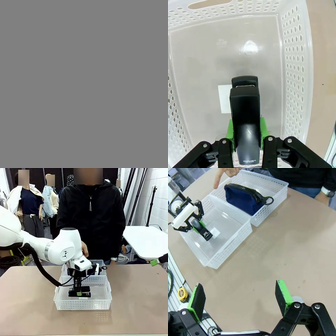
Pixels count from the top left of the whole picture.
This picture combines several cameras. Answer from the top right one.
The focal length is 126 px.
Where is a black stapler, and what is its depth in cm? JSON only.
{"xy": [245, 122], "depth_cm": 12.3}
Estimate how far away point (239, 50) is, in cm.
19.7
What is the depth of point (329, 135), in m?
0.238
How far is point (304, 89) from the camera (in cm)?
13.7
